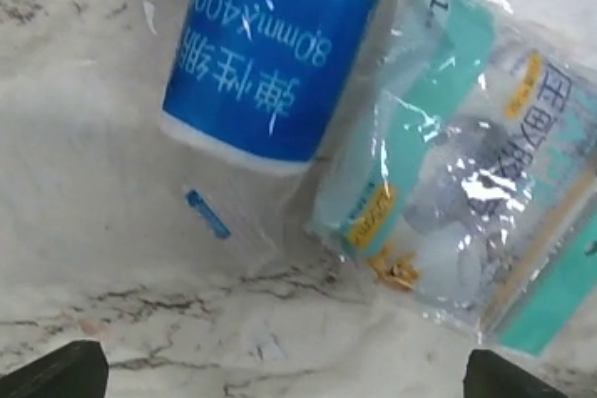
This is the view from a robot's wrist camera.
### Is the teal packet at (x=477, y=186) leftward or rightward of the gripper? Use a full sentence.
The side of the gripper that the teal packet at (x=477, y=186) is on is the right.

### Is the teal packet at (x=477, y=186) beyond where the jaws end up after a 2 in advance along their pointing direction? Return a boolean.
false

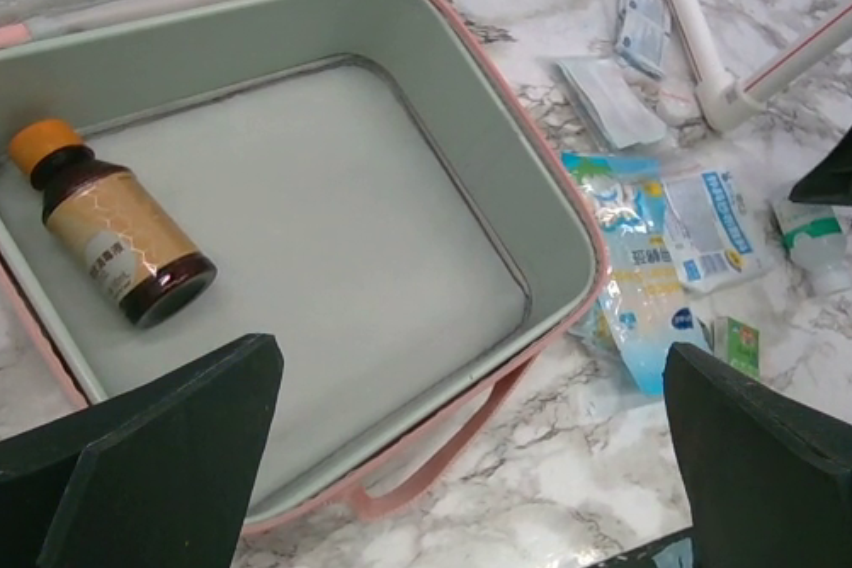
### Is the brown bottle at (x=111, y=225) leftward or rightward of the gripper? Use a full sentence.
The side of the gripper that the brown bottle at (x=111, y=225) is on is the left.

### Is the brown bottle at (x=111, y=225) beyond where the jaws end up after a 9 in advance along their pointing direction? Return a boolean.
false

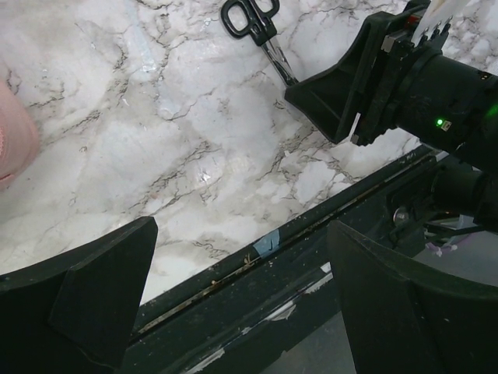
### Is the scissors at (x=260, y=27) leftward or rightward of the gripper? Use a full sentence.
The side of the gripper that the scissors at (x=260, y=27) is on is the right.

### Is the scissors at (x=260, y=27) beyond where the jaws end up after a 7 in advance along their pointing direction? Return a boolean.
true

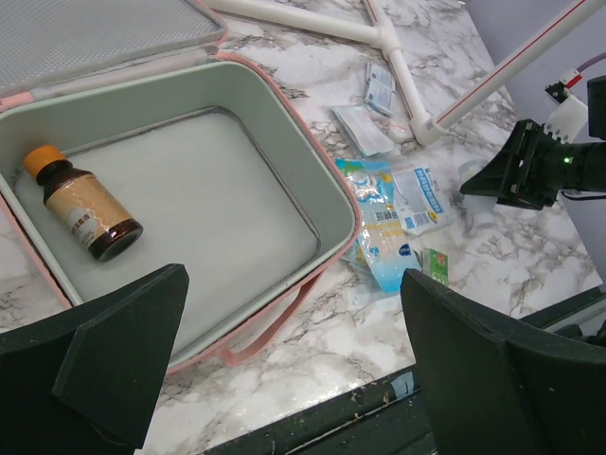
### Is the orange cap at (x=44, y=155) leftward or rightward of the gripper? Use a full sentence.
The side of the gripper that the orange cap at (x=44, y=155) is on is the left.

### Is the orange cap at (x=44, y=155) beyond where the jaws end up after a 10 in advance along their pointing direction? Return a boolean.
false

